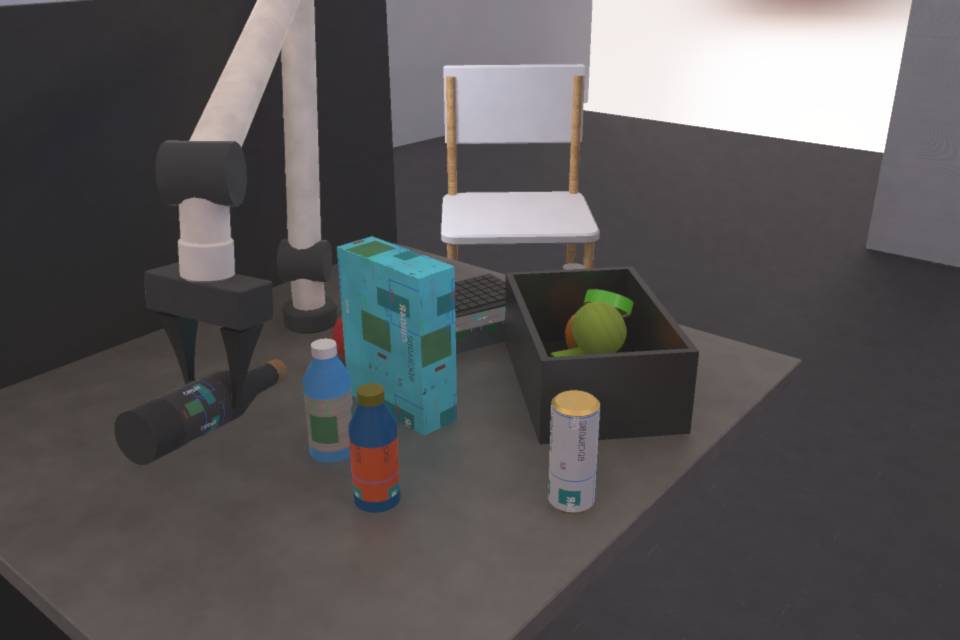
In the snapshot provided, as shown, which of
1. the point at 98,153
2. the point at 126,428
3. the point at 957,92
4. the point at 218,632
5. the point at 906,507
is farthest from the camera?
the point at 957,92

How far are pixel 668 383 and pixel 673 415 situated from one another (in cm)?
4.9

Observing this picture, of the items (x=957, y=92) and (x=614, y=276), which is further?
(x=957, y=92)

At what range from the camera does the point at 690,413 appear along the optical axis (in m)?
1.13

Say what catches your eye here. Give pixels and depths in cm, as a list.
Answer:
- can [573, 451]: 95.4 cm
- bottle [189, 412]: 94.2 cm

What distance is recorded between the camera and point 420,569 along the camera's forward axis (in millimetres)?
909

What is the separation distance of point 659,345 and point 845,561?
953 mm

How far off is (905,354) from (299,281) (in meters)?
2.10

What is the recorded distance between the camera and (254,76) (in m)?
1.05

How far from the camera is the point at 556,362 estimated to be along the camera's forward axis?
107.9cm

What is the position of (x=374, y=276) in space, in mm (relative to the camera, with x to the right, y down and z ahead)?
(-134, -55, 1117)

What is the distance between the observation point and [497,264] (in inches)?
137.00

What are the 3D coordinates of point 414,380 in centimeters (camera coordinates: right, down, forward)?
(-8.4, 7.7, 112.2)

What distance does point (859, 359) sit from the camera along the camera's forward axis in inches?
106.82

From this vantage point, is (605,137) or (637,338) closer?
(637,338)

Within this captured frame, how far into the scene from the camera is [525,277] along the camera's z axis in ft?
4.41

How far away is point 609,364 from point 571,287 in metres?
0.29

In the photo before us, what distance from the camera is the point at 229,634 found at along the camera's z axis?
32.58 inches
